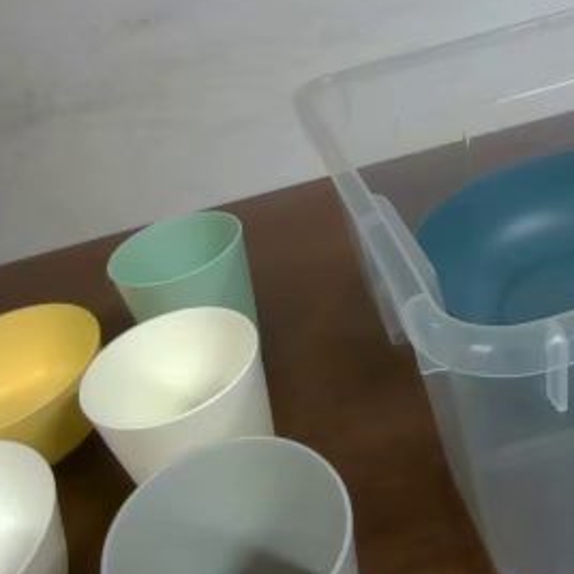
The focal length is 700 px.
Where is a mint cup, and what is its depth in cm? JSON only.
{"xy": [185, 277], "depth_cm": 34.0}
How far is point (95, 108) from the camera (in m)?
0.574
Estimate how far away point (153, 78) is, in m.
0.568
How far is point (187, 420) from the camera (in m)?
0.254
